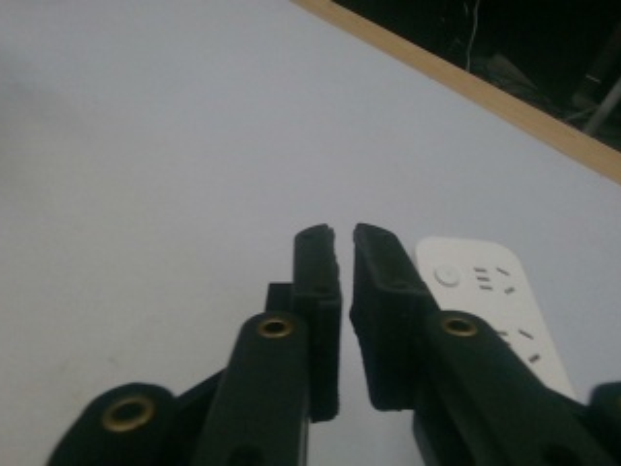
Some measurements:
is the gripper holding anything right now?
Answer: no, nothing
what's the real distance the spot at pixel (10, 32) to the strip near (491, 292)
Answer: about 503 millimetres
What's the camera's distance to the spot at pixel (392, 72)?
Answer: about 465 millimetres
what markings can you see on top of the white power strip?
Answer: dark socket slots
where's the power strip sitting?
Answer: the power strip is on the pale tabletop, to the right of the gripper's fingertips.
